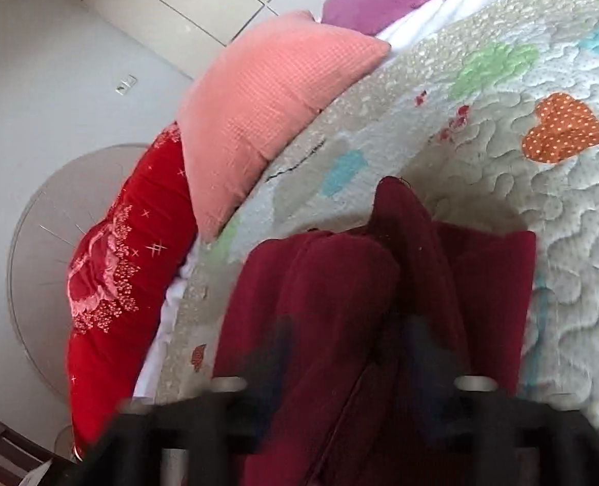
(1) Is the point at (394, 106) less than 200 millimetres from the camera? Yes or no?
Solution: No
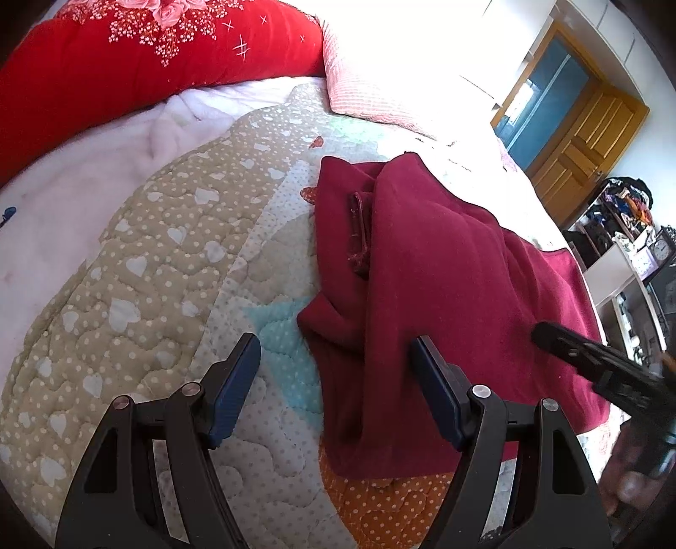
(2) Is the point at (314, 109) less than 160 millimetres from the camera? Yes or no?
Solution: No
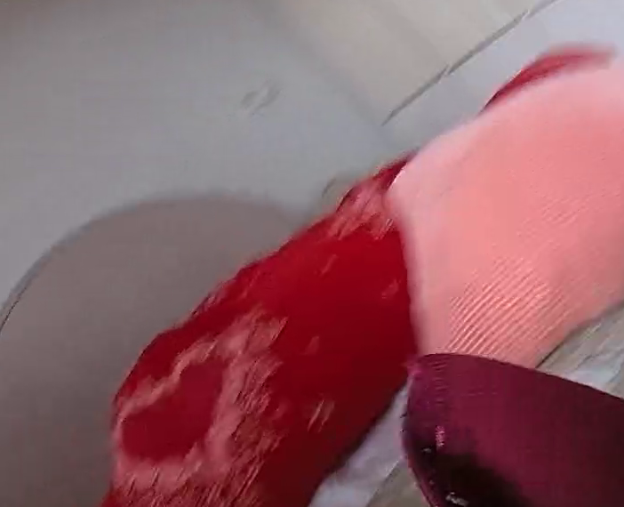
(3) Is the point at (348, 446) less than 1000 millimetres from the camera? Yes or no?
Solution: Yes
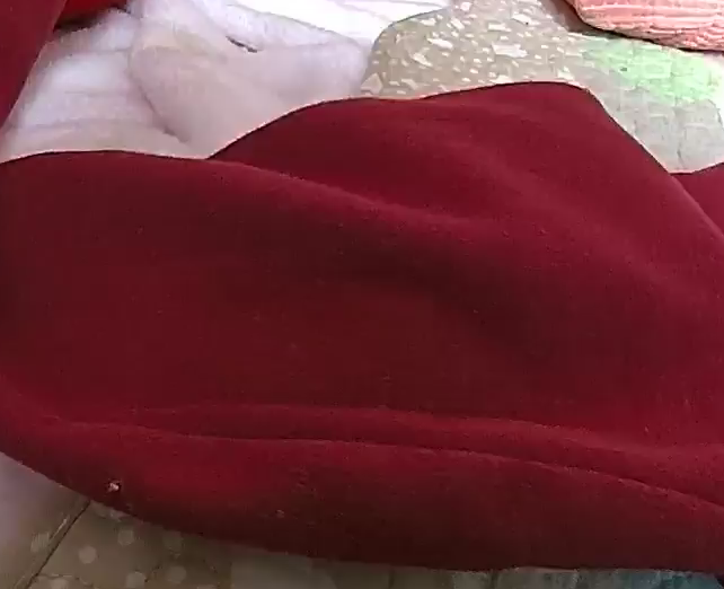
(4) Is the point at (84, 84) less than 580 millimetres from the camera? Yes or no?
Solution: Yes
